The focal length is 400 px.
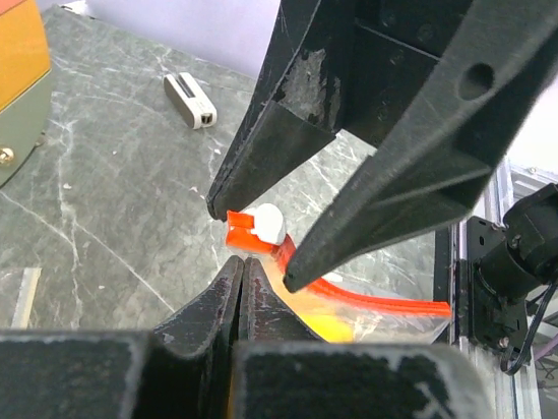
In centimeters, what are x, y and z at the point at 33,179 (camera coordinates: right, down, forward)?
(-28.4, -3.5, 44.5)

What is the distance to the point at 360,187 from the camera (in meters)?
0.117

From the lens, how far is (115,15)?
2.367 ft

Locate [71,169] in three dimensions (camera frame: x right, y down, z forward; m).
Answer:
(-0.250, -0.048, 0.468)

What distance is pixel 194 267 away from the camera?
42.6cm

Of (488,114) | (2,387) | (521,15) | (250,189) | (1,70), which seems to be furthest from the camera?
(1,70)

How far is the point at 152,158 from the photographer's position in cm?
51.0

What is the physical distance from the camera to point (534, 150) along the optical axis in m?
0.686

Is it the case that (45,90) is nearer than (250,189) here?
No

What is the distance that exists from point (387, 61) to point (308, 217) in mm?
363

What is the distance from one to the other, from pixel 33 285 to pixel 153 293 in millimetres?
110

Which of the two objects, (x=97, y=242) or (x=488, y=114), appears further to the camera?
(x=97, y=242)

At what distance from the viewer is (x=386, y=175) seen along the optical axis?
4.47 inches

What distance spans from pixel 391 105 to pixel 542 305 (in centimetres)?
38.3

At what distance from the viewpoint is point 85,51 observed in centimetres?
61.6

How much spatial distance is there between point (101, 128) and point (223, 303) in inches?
19.62

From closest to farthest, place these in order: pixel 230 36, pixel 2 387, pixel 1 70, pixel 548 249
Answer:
1. pixel 2 387
2. pixel 1 70
3. pixel 548 249
4. pixel 230 36

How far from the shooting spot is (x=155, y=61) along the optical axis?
642 millimetres

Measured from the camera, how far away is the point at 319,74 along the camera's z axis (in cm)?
14.9

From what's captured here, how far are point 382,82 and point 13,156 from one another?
384 mm

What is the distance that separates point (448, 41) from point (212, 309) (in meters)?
0.114

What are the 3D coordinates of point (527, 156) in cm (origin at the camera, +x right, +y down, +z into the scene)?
(42.4, -9.1, 69.6)
